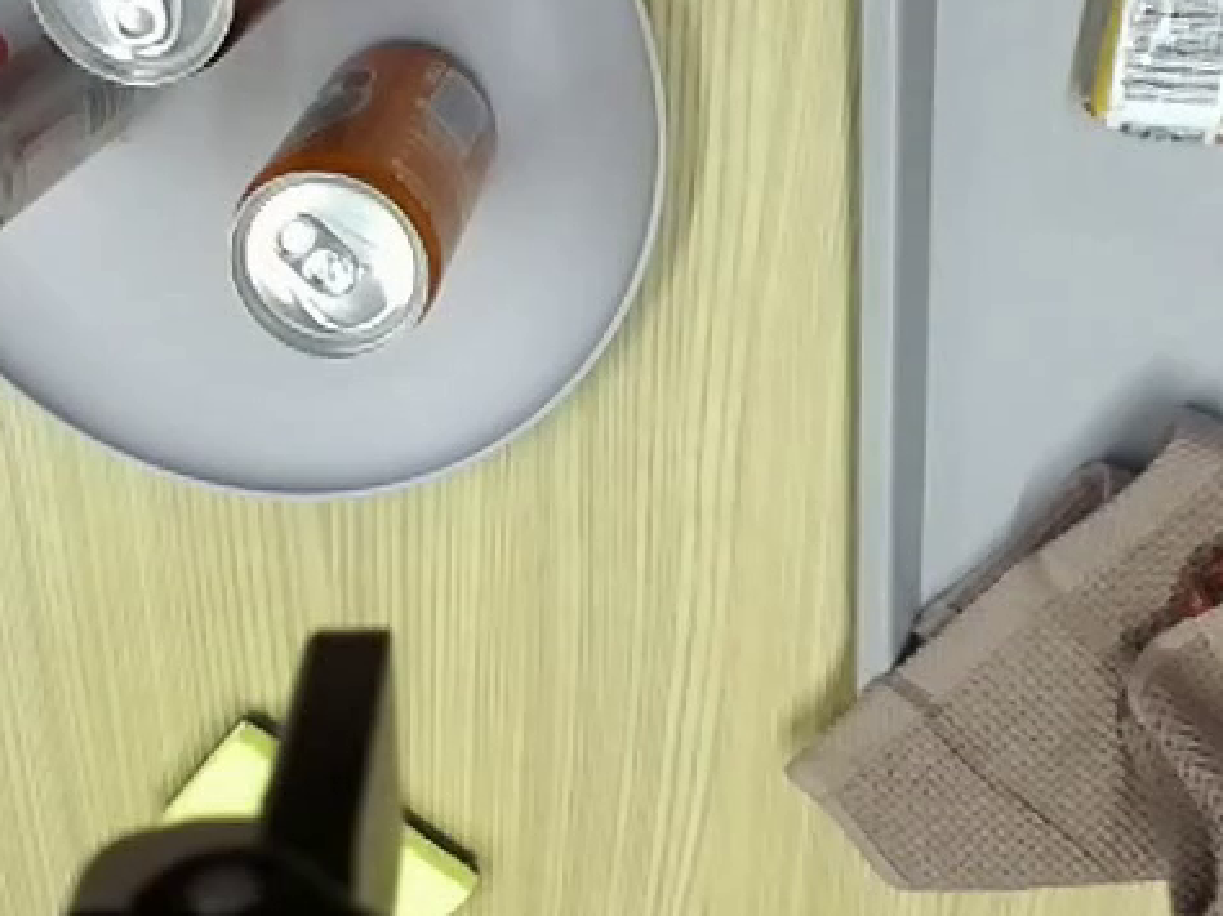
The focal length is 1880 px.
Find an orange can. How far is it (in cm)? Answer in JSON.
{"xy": [357, 202], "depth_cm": 48.2}
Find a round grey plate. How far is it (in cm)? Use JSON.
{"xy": [91, 305], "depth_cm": 63.2}
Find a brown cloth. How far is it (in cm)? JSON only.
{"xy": [1136, 726], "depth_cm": 60.2}
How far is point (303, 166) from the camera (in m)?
0.485
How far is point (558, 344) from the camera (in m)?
0.600
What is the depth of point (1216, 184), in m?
0.546
